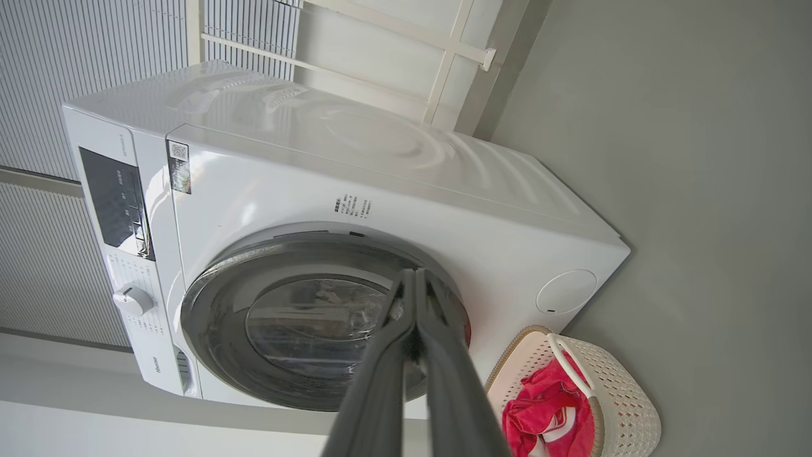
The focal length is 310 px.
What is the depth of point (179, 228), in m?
0.444
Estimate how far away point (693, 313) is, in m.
0.432
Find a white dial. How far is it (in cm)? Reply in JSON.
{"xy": [132, 299], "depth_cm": 49.2}
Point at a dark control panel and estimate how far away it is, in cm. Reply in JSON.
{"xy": [117, 200], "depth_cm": 41.9}
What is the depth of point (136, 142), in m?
0.378
